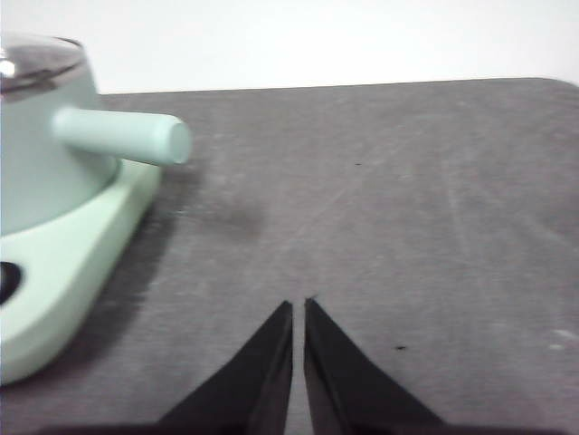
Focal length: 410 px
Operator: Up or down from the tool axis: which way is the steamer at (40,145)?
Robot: Up
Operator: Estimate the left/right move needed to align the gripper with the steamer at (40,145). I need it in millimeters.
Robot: 161 mm to the left
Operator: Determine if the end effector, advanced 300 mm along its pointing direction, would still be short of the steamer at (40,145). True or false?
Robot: False
